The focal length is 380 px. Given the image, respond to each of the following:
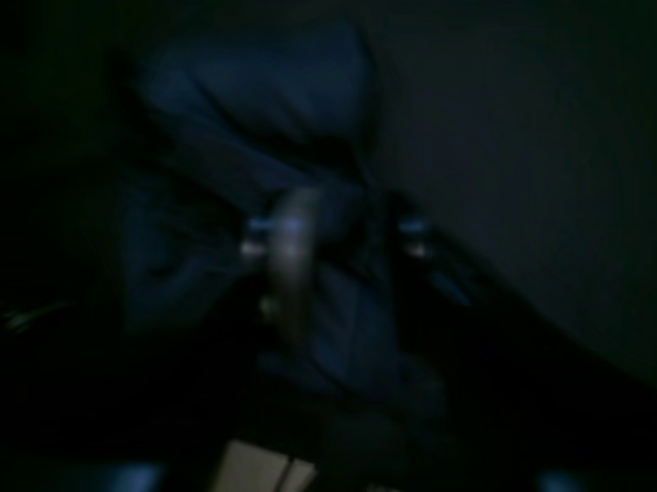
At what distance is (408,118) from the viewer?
0.664 ft

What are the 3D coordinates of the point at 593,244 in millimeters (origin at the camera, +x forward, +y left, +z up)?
(172, -126, 1)

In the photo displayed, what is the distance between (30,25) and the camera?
1.110 feet

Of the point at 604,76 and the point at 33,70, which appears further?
the point at 33,70

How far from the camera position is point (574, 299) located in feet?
0.584

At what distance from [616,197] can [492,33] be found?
0.099 m

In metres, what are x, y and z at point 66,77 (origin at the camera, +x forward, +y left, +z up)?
(0.324, 0.220, 0.142)

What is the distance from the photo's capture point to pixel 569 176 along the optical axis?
0.568ft

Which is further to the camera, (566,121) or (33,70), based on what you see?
(33,70)

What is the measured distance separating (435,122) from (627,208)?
3.89 inches

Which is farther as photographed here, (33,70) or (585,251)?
(33,70)

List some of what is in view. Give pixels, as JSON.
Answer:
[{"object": "T-shirt", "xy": [248, 95]}]

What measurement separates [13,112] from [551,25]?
0.444 metres

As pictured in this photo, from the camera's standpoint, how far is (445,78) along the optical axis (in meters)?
0.193

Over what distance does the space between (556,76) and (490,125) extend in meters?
0.035

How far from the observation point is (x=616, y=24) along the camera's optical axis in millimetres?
159

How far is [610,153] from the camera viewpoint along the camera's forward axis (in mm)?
165

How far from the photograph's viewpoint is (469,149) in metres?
0.191
